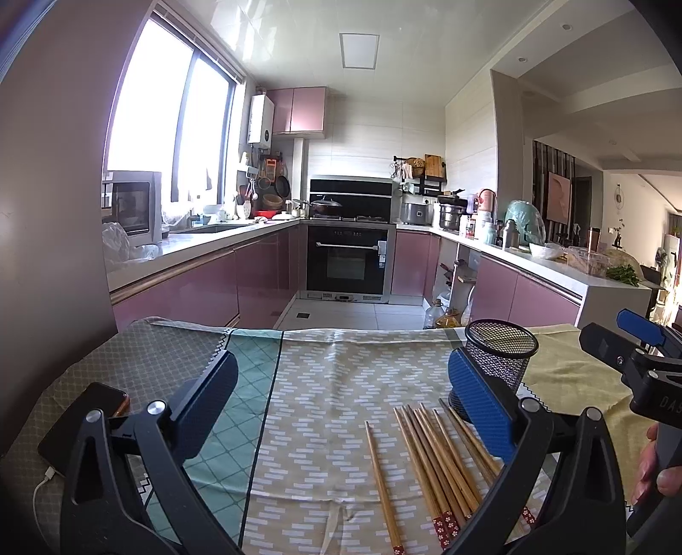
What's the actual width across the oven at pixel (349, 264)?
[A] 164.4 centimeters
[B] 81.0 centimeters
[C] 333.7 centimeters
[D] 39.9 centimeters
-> B
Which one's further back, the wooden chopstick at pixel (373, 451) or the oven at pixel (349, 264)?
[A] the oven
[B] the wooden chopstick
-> A
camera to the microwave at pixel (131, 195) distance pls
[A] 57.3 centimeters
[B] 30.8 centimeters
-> A
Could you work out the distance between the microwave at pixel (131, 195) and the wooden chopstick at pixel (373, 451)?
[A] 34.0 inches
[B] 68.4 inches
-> A
